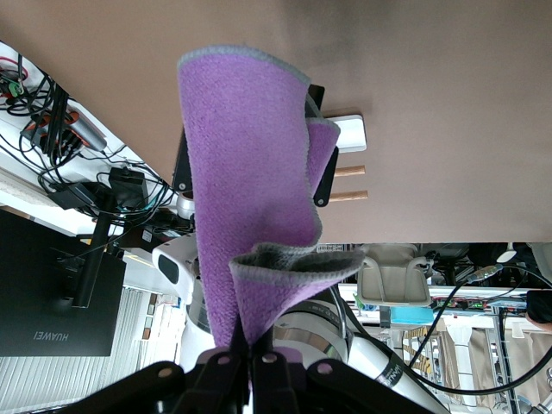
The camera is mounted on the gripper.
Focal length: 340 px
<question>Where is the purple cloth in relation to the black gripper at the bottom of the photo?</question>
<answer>The purple cloth is held between the fingers of the black gripper.</answer>
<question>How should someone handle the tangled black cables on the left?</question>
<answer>Gently untangle them without yanking.</answer>
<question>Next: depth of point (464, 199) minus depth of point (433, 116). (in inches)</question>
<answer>9.8</answer>
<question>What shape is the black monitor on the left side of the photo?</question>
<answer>It is a flat rectangle.</answer>
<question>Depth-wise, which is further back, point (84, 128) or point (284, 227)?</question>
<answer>point (84, 128)</answer>
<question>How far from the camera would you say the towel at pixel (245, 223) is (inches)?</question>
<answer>6.3</answer>
